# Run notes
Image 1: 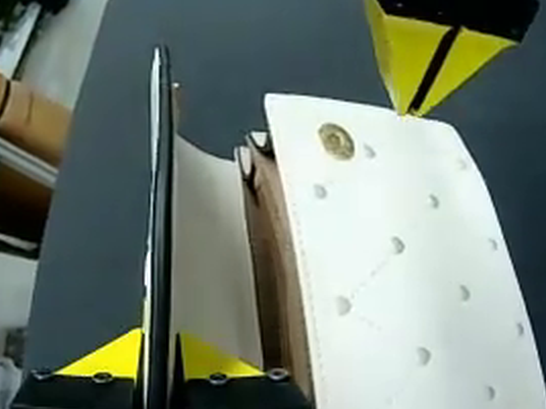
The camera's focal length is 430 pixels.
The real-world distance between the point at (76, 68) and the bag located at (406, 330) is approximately 265.2 cm.
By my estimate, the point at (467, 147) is 25.9 cm from the camera.
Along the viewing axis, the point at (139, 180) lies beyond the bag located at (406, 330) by 24.6 cm.
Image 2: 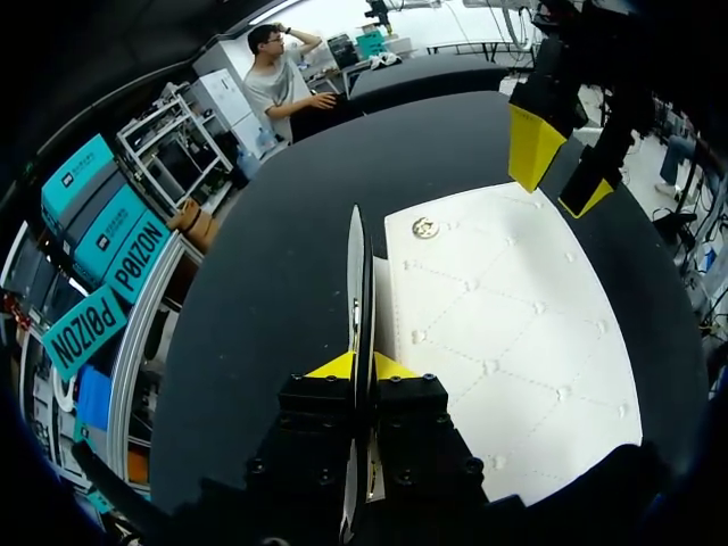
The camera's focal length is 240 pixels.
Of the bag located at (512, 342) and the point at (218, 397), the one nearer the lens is the bag located at (512, 342).
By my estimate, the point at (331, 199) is 32.4 cm from the camera.
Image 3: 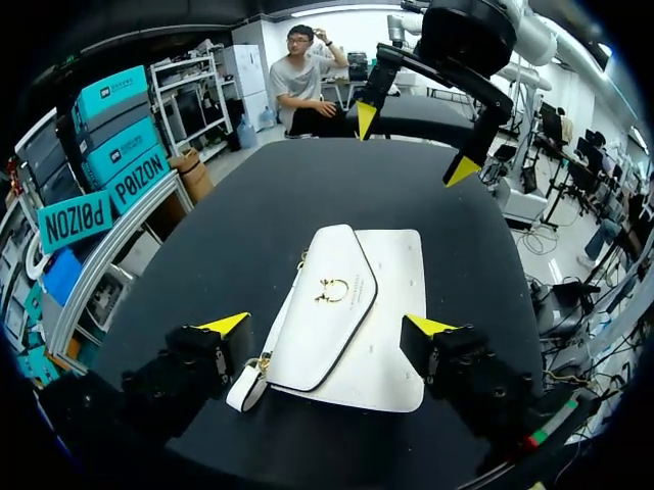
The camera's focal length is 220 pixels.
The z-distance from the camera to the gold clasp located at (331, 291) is 19.9 cm.
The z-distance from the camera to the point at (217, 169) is 266.3 cm.
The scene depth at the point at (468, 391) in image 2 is 12.4 cm.
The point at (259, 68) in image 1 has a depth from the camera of 37.9 cm.
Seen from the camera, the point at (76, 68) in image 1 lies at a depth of 233.5 cm.
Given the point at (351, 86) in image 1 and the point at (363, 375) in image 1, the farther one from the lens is the point at (351, 86) in image 1.
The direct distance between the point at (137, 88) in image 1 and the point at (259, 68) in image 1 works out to 17.0 cm.
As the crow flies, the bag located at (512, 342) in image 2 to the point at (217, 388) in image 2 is 27.7 cm.
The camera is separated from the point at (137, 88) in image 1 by 46.8 cm.
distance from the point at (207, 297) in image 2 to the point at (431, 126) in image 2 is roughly 47.1 cm
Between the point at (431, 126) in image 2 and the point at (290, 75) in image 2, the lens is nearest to the point at (431, 126) in image 2.
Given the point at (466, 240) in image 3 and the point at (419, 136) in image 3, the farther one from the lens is the point at (419, 136) in image 3.
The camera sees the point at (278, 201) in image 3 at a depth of 42.1 cm.
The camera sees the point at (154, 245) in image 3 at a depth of 94.5 cm.
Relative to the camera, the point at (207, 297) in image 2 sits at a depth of 31.0 cm.
